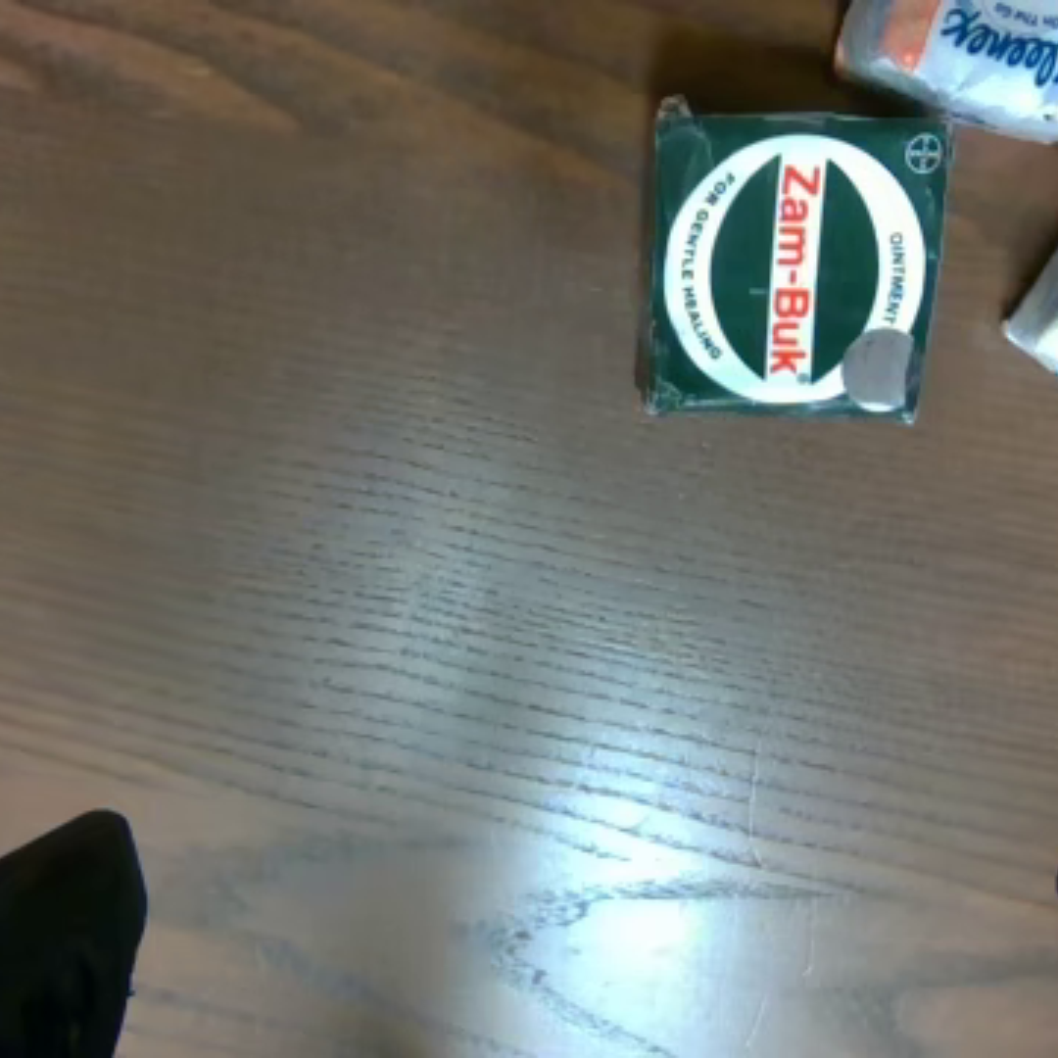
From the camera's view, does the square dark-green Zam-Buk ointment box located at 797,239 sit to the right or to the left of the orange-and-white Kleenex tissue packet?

Left.

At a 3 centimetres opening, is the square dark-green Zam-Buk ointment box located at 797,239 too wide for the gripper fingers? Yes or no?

Yes.

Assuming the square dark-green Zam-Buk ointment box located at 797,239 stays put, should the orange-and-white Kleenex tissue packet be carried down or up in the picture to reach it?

Down.

